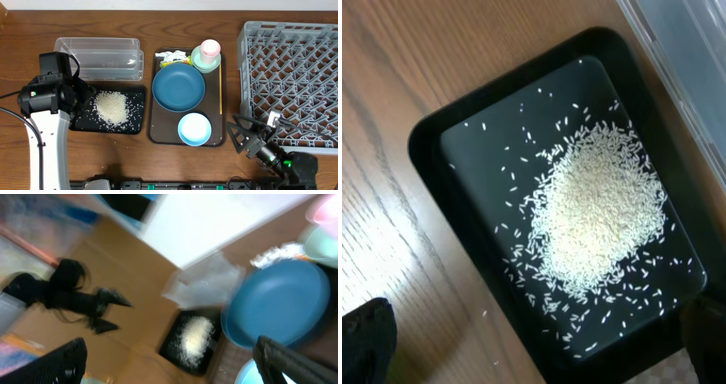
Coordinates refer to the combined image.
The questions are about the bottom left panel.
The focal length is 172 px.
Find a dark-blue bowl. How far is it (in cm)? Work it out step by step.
Location: (280, 305)
Opposite edges: (228, 306), (329, 302)
Span in the image = sqrt((329 - 228)**2 + (306 - 302)**2) = 101 px
Physical span ~ 19.0 cm
Distance = focal length * physical span / span in the image = 172 * 19.0 / 101 = 32.4 cm
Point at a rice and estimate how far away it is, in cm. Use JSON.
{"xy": [196, 336], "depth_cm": 52.9}
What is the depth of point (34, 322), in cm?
83.0
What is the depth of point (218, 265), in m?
0.520
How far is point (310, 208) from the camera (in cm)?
42.8
